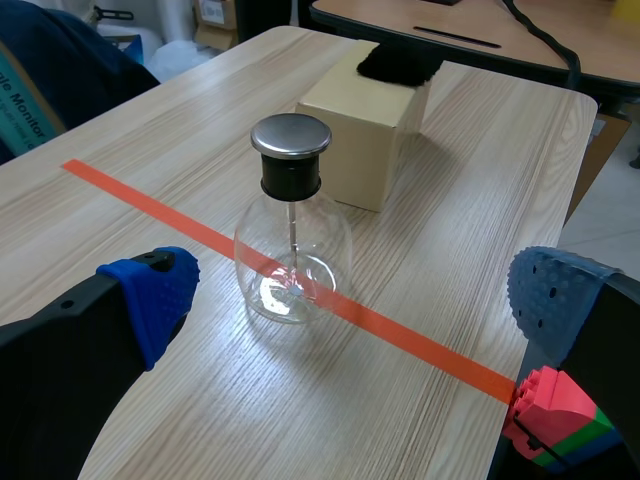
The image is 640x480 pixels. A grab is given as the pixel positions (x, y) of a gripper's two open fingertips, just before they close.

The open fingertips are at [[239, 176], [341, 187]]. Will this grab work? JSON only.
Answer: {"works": true}

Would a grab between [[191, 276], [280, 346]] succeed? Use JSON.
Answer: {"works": false, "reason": "misses"}

